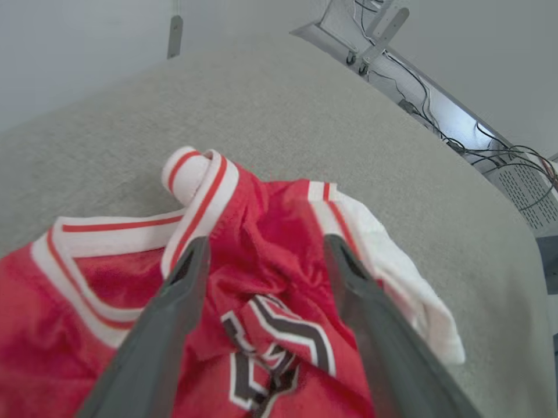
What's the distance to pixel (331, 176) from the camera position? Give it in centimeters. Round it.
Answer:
Pixel (331, 176) has a depth from the camera of 28 centimeters.
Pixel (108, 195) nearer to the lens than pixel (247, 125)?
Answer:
yes
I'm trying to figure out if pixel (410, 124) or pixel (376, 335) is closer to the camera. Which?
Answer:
Between pixel (376, 335) and pixel (410, 124), the nearer to the camera turns out to be pixel (376, 335).
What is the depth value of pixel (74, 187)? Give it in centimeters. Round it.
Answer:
The range from the camera to pixel (74, 187) is 18 centimeters.
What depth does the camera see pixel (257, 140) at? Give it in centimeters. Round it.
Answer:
The image puts pixel (257, 140) at a depth of 27 centimeters.
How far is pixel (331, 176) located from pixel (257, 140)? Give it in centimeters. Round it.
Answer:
distance from pixel (331, 176) to pixel (257, 140) is roughly 8 centimeters
